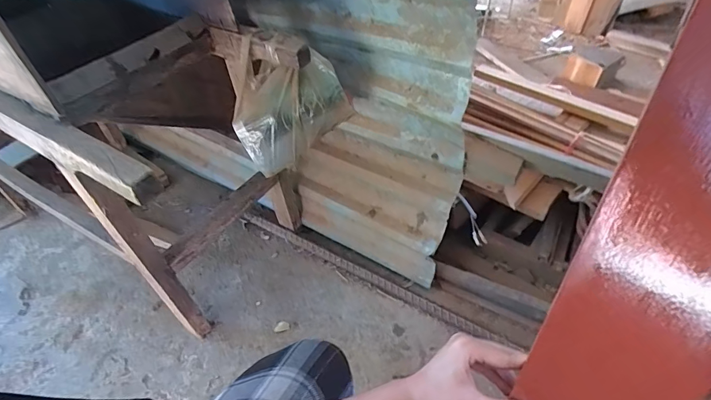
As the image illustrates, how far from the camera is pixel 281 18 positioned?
836 mm

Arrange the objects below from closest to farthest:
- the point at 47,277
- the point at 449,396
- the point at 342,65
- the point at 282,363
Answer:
the point at 449,396 → the point at 282,363 → the point at 342,65 → the point at 47,277

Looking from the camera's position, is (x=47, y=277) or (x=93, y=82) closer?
(x=93, y=82)

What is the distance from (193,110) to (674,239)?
30.67 inches

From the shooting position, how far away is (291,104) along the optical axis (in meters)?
0.703

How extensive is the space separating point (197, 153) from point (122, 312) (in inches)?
21.43

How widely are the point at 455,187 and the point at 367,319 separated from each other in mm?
357

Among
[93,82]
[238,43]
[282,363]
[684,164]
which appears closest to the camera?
[684,164]

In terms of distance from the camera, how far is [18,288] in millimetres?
1088

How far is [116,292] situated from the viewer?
1.035 m

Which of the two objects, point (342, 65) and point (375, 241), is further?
point (375, 241)

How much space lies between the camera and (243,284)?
1005mm

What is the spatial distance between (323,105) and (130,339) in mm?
714

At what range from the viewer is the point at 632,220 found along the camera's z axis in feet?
0.764

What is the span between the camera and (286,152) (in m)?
0.794

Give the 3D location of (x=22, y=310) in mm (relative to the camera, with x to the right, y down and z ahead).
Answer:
(-852, 283, 1023)

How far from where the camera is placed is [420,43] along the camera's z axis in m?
0.679

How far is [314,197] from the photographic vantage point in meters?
1.025

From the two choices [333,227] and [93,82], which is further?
[333,227]

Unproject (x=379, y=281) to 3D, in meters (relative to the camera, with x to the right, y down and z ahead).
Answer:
(0.058, 0.195, 0.952)

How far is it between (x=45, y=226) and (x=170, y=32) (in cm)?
92.4

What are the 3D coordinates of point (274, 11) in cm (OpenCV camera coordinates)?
(-16.8, -39.4, 83.5)

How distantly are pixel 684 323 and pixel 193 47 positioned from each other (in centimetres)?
76.3
